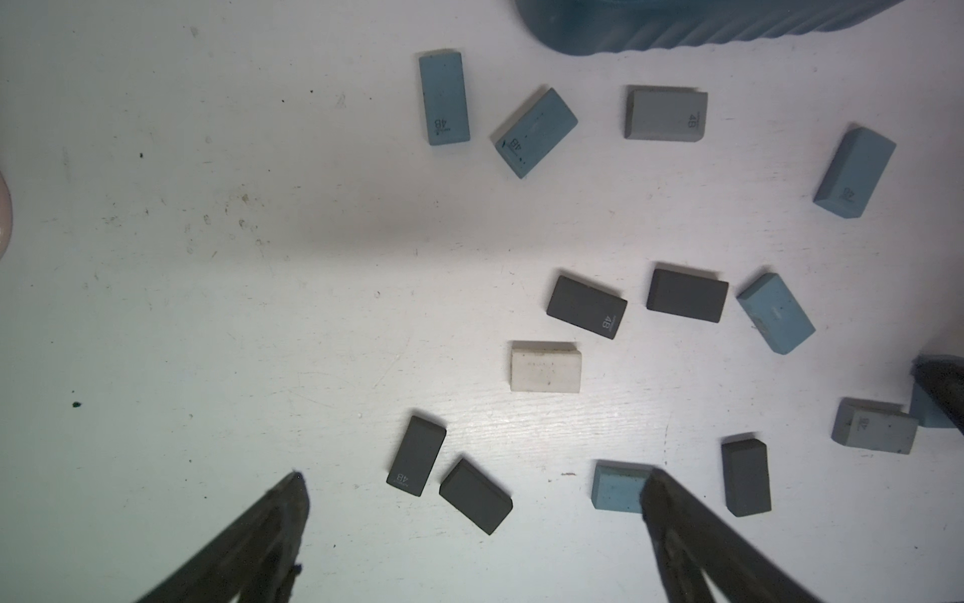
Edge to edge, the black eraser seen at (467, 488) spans 3cm.
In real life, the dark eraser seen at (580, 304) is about 5cm long.
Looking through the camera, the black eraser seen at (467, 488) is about 22cm away.
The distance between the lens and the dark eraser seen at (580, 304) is 21cm.
